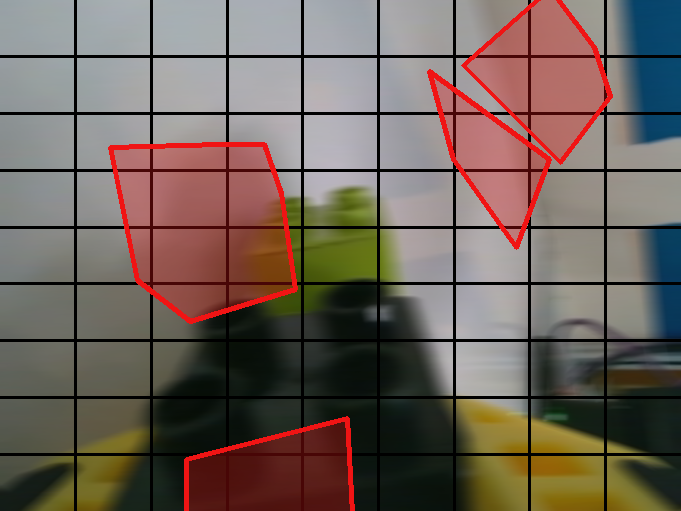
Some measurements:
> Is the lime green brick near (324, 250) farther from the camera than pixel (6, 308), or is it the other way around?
The lime green brick near (324, 250).
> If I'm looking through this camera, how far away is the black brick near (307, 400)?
Roughly 6.8 centimeters.
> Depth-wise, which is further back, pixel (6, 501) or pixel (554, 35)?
Pixel (554, 35).
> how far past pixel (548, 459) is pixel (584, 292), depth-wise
Roughly 62.5 centimeters.
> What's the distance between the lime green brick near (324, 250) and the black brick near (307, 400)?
Roughly 3.6 centimeters.
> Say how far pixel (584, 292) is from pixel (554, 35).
Roughly 40.4 centimeters.
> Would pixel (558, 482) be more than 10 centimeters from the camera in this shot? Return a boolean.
False
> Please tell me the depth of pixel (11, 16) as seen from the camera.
Roughly 7.6 centimeters.
